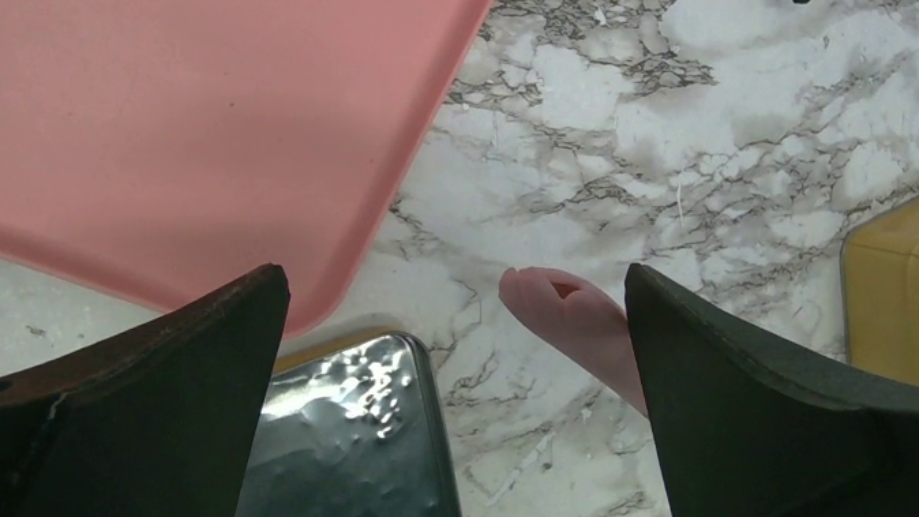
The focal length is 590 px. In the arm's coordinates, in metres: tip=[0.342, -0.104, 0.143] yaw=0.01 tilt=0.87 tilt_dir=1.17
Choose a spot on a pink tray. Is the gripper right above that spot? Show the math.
Pink tray: at (186, 32)
Spot straight below the gripper: (341, 220)
Error right in the image ≈ -0.059 m
Error up in the image ≈ 0.078 m
Image right, in the arm's axes = (cos(yaw), sin(yaw)) = (cos(0.01), sin(0.01)) = (1.000, 0.010)
Image up, in the arm's axes = (-sin(yaw), cos(yaw)) = (-0.010, 1.000)
Move = error right × image right + error up × image up = -0.059 × (1.000, 0.010) + 0.078 × (-0.010, 1.000) = (-0.060, 0.077) m
Goal = tip + move = (0.342, -0.104) + (-0.060, 0.077) = (0.282, -0.027) m
Distance to move = √((-0.060)² + 0.077²) = 0.098 m
Lined up (within 0.02 m)? 0.098 ≥ 0.02, so no
